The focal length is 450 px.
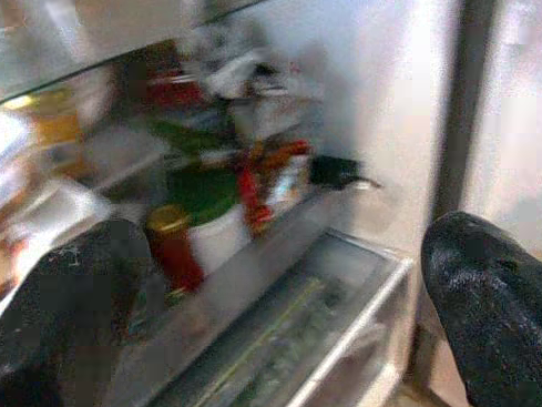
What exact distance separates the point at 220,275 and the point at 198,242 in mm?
52

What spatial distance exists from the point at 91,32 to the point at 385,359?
68.5 centimetres

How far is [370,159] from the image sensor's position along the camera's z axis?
1.908 feet

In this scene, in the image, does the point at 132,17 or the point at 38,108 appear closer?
the point at 132,17

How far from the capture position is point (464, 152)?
50.7 cm

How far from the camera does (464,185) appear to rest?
1.729ft

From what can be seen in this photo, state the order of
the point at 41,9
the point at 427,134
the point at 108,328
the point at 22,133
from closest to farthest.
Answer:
1. the point at 108,328
2. the point at 41,9
3. the point at 22,133
4. the point at 427,134

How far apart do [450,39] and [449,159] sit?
0.132 metres

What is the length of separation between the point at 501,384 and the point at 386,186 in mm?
533

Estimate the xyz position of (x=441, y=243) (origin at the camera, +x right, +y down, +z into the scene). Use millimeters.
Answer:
(36, 8, 96)

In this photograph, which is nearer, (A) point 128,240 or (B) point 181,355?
(A) point 128,240

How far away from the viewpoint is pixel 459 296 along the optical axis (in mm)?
84

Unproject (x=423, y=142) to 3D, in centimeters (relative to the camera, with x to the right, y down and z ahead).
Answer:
(17.6, -7.0, 53.0)

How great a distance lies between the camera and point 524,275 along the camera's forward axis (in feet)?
0.236

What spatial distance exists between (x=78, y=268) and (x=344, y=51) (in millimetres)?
506

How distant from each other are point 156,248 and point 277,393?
21.8 centimetres

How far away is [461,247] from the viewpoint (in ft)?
0.289

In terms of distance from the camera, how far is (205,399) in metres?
0.497

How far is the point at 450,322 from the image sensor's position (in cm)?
8.8

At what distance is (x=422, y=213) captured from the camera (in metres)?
0.580

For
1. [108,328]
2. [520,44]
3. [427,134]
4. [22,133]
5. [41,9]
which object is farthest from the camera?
[427,134]

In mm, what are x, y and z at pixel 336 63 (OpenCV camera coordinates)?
(77, -164, 542)

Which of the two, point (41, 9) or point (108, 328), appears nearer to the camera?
point (108, 328)
